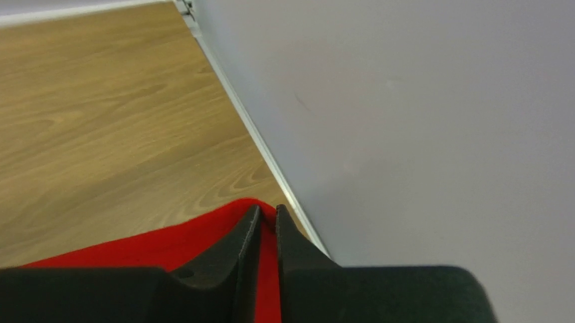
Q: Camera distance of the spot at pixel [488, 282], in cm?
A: The spot at pixel [488, 282] sits 31.0 cm from the camera.
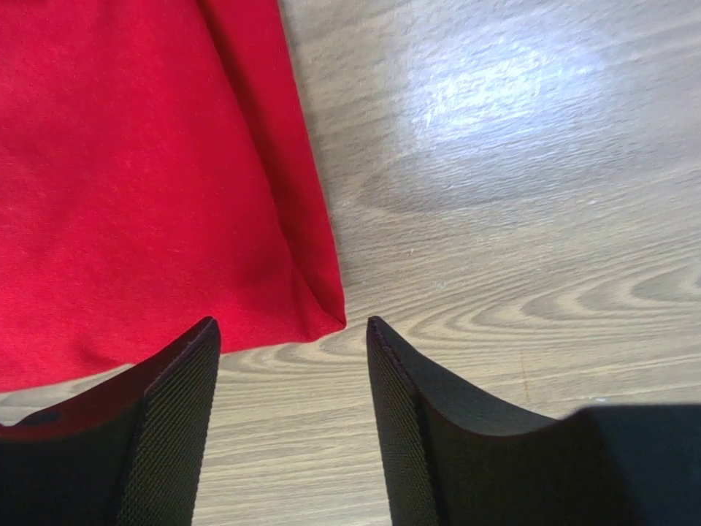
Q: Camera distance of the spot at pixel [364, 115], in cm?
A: The spot at pixel [364, 115] sits 15.4 cm from the camera.
